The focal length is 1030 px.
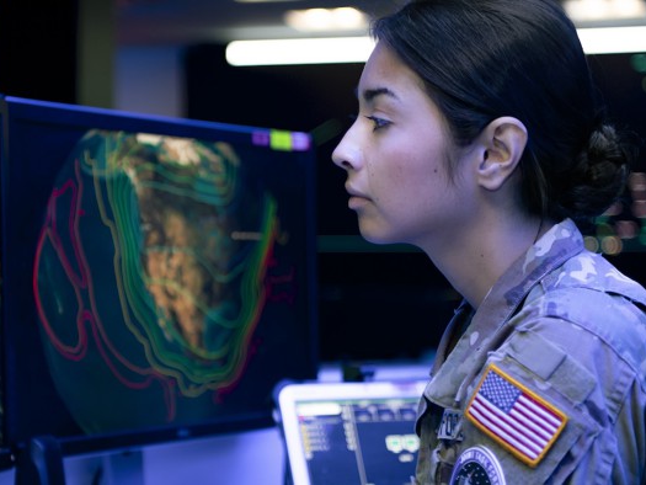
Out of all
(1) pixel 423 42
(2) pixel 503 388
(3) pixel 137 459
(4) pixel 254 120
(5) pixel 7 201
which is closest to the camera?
(2) pixel 503 388

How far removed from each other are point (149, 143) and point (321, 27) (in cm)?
283

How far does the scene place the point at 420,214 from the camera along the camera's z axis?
3.42 ft

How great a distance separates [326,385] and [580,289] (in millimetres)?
718

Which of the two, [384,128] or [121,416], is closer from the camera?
[384,128]

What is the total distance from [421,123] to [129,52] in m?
3.60

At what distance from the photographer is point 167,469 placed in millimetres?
1780

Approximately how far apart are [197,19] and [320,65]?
620 millimetres

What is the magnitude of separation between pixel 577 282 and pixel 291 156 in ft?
3.10

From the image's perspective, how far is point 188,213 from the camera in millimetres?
1644

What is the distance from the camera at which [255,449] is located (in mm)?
1882

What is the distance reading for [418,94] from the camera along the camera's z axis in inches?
40.5

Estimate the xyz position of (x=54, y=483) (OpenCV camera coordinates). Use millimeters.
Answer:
(-357, 320, 1363)

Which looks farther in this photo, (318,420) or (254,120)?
(254,120)

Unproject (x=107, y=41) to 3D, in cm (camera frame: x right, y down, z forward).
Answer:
(-62, -58, 297)

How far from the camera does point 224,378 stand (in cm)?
169

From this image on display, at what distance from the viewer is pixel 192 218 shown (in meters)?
1.65

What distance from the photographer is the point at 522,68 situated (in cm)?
98

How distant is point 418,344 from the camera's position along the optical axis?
3.94 metres

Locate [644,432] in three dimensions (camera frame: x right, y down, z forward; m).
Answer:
(0.26, 0.16, 0.85)

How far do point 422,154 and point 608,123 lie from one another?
23 centimetres

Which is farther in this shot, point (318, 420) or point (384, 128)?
point (318, 420)

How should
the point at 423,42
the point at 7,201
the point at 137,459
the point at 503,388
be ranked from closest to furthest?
1. the point at 503,388
2. the point at 423,42
3. the point at 7,201
4. the point at 137,459
